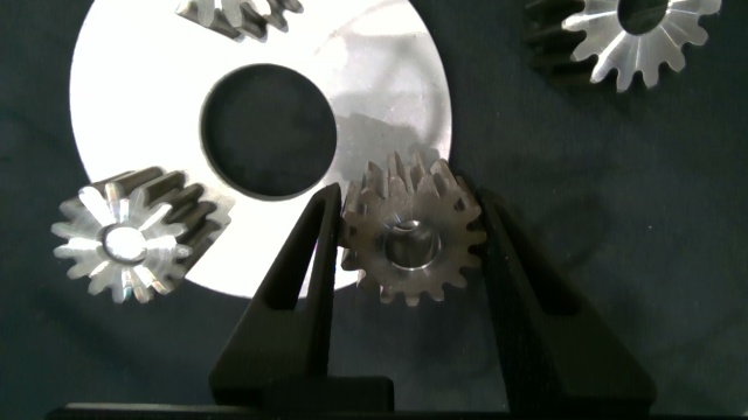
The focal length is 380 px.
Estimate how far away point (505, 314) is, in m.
0.090
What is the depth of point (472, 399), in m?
0.198
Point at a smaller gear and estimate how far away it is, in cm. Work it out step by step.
Pixel: (138, 231)
Opposite edges: (91, 278), (179, 172)
Size in pixels = √((179 - 91)² + (278 - 172)²) = 138 px
Real size ≈ 4.4 cm
Depth = focal length × real size / size in pixels = 380 × 4.4 / 138 = 12.1 cm
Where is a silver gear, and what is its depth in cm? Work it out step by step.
Pixel: (411, 209)
Opposite edges: (344, 229), (469, 229)
Size in pixels = 469 - 344 = 125 px
Real size ≈ 3.5 cm
Depth = focal length × real size / size in pixels = 380 × 3.5 / 125 = 10.6 cm
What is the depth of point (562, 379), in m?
0.064
